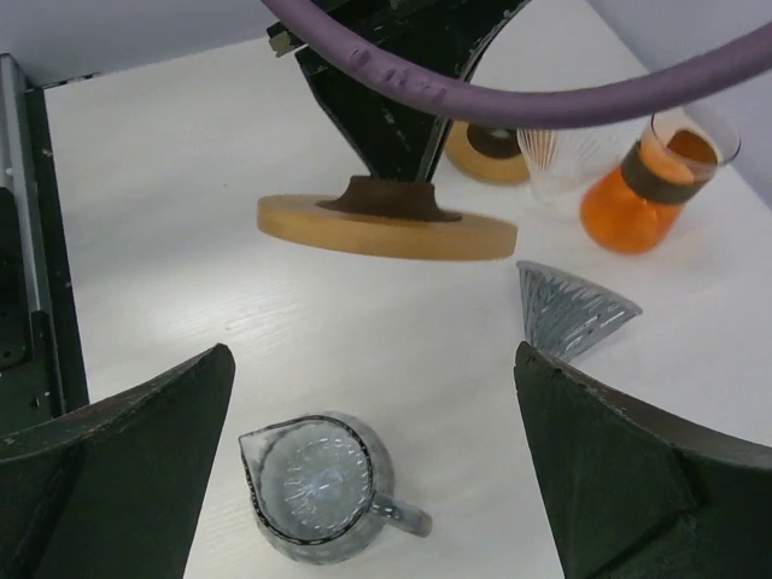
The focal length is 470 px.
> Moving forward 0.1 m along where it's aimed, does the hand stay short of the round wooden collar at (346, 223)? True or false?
False.
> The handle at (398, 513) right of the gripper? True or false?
True.
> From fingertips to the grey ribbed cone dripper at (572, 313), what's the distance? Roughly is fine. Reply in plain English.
Straight-line range from the fingertips to the grey ribbed cone dripper at (572, 313): 0.31 m.
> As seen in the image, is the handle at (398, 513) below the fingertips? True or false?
True.
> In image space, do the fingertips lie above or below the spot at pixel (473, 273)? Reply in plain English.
The fingertips appear below the spot at pixel (473, 273) in the picture.
